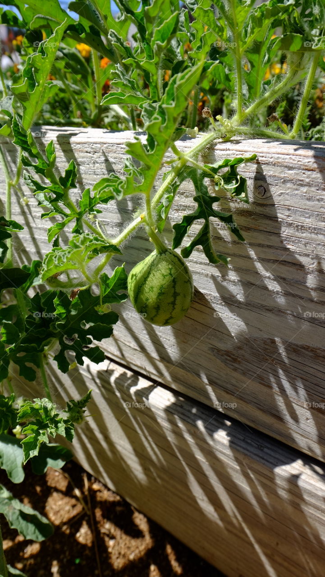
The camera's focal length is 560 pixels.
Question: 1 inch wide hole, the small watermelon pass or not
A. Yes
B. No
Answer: B

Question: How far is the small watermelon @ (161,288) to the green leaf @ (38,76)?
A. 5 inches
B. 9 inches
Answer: B

